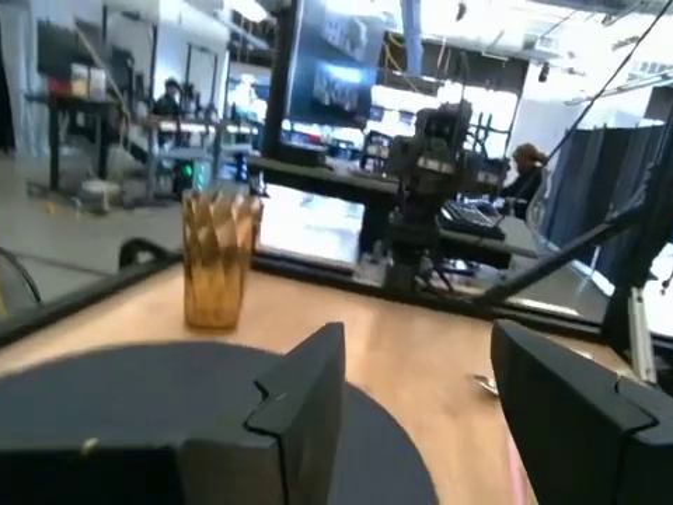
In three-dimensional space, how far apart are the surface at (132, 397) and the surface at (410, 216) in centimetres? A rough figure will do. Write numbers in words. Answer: Forty-nine centimetres.
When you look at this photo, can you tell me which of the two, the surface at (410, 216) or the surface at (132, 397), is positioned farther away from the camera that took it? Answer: The surface at (410, 216).
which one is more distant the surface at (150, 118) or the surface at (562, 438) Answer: The surface at (150, 118).
